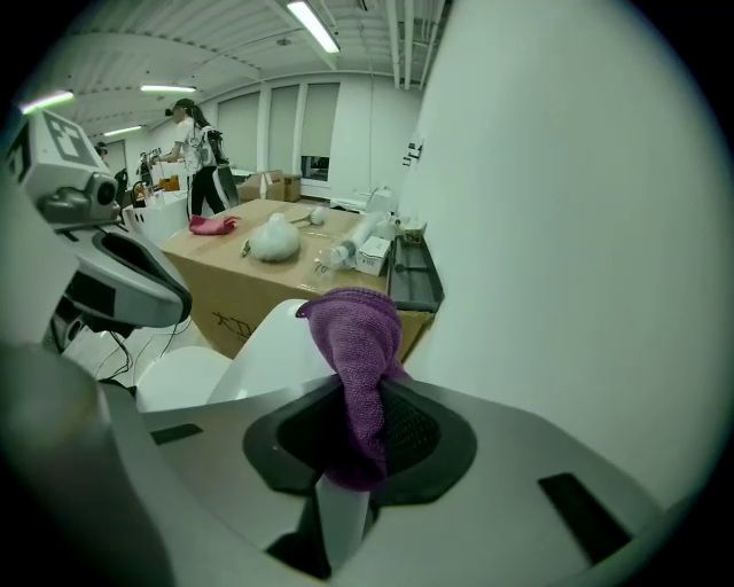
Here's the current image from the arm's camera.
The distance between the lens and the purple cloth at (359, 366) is 9.4 centimeters.
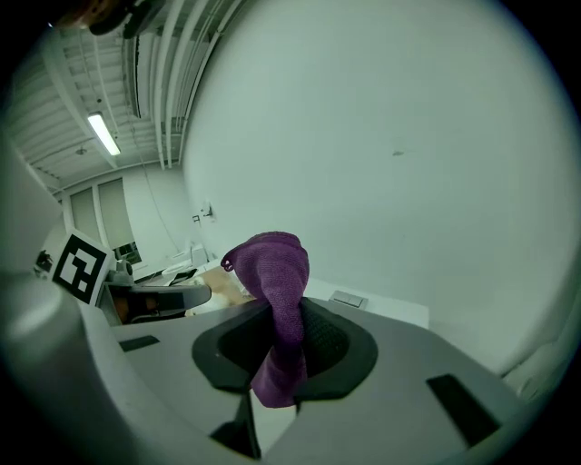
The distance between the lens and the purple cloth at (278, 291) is 9.4 centimeters.
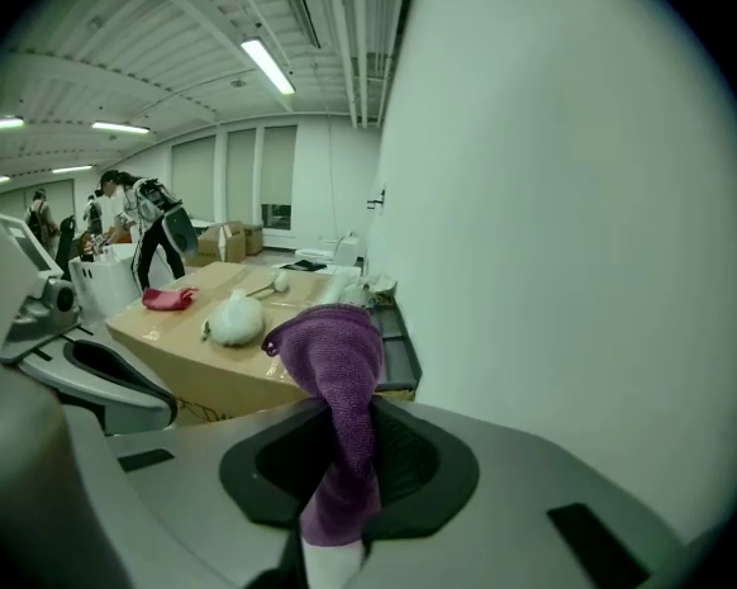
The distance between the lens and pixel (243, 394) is 30.8 centimeters.
